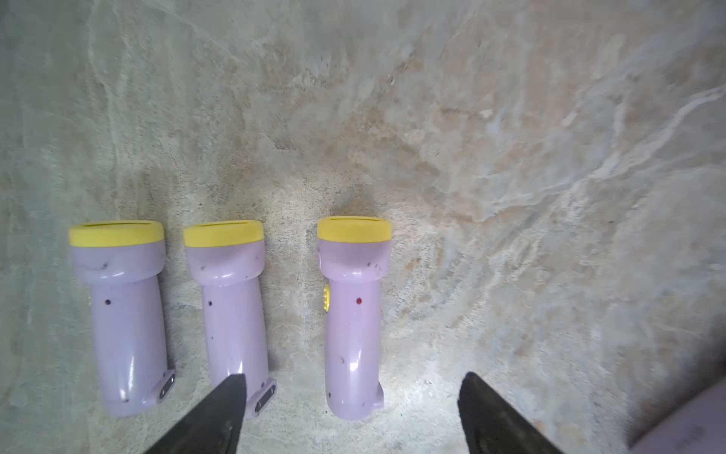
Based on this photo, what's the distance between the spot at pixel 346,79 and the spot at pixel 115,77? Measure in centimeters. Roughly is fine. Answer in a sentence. As the crow flies, the spot at pixel 346,79 to the spot at pixel 115,77 is 16 cm.
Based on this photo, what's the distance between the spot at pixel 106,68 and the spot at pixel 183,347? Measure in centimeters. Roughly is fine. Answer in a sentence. The spot at pixel 106,68 and the spot at pixel 183,347 are 19 cm apart.
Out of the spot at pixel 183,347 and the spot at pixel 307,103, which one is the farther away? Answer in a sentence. For the spot at pixel 183,347 versus the spot at pixel 307,103, the deeper object is the spot at pixel 183,347.
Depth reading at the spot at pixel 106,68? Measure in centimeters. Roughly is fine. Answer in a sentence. Along the camera's viewing axis, the spot at pixel 106,68 is 17 cm out.
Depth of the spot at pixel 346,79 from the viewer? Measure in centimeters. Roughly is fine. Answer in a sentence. The range from the camera to the spot at pixel 346,79 is 16 cm.
